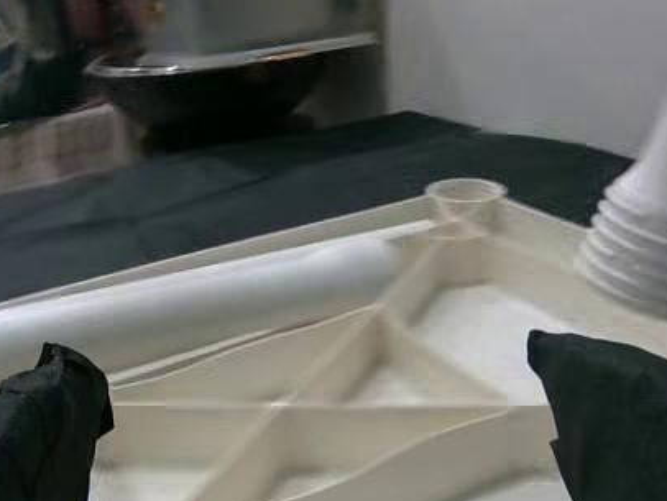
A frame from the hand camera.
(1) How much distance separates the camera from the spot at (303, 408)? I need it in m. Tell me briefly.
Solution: Depth: 0.277 meters.
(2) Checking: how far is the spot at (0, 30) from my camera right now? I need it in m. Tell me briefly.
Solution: That's 1.058 meters.
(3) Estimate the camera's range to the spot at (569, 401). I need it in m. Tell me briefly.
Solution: The depth is 0.096 meters.
